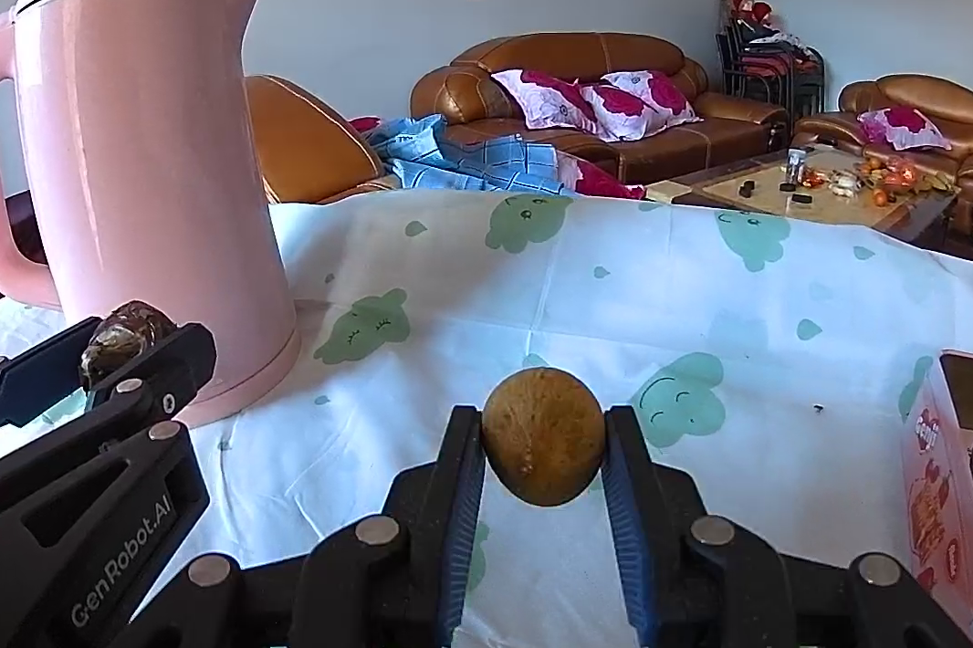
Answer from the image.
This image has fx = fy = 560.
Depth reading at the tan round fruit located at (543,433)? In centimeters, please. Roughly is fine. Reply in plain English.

Its depth is about 11cm.

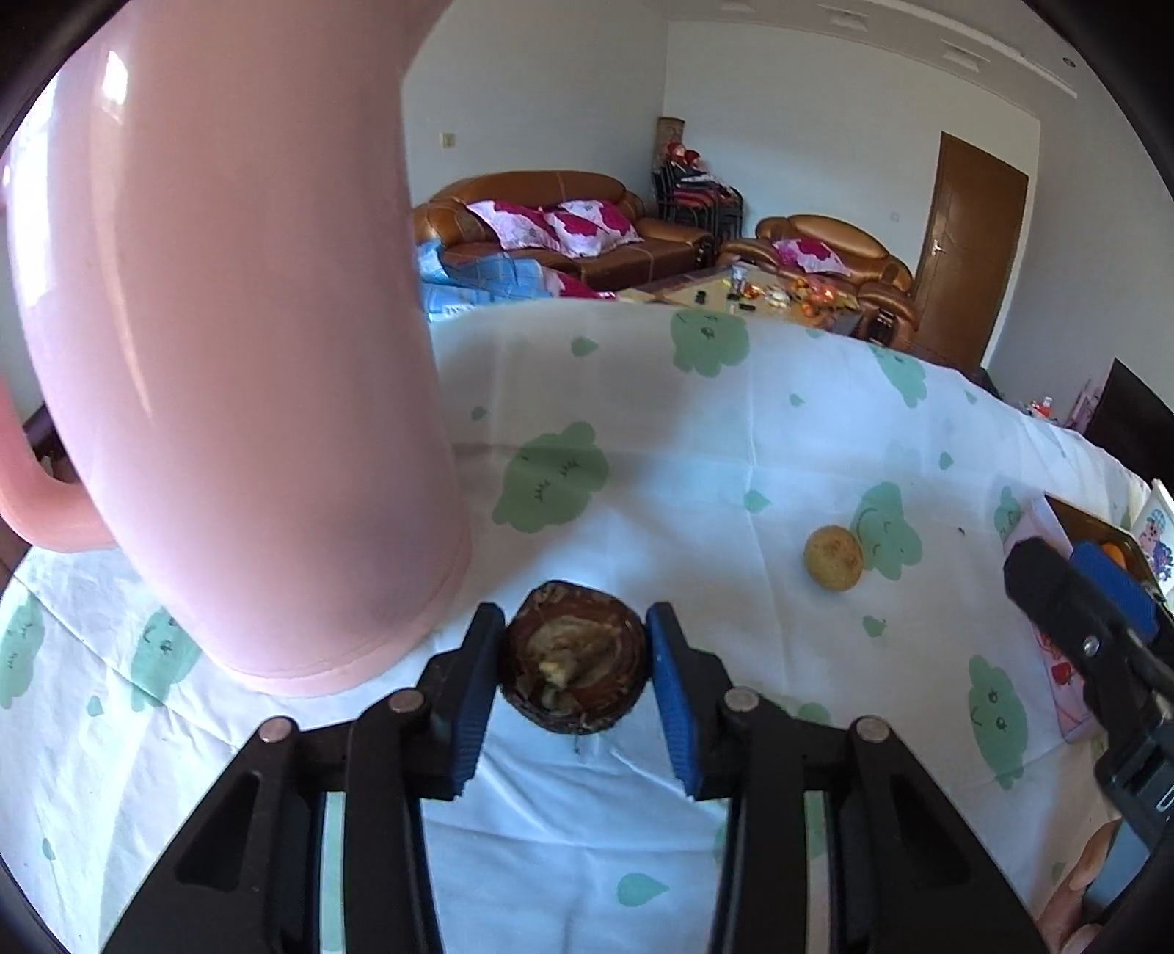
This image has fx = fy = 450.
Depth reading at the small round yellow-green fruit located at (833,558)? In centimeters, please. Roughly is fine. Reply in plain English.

Its depth is about 16cm.

